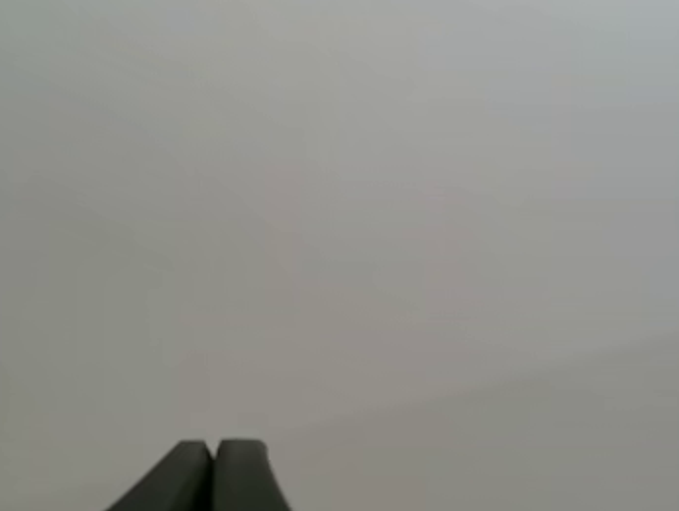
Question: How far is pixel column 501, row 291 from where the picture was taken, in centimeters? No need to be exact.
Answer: It's 36 centimeters away.

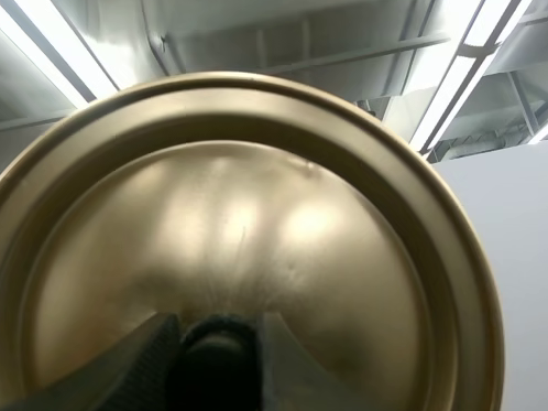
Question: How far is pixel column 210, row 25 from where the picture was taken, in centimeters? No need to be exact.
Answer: It's 207 centimeters away.

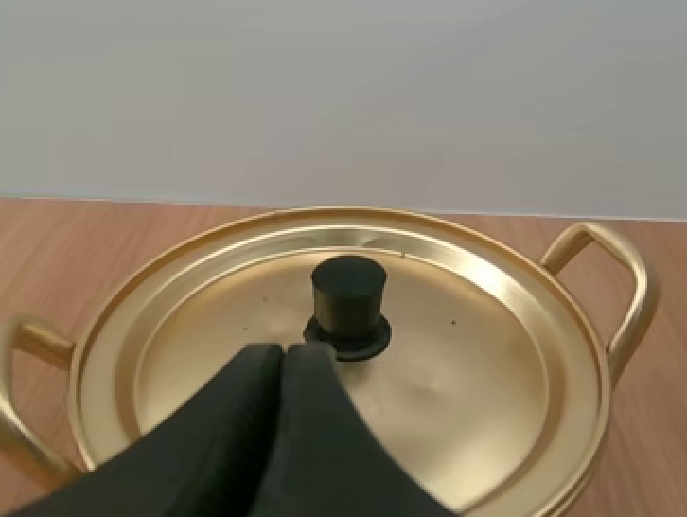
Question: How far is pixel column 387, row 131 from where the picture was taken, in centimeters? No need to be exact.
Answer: It's 42 centimeters away.

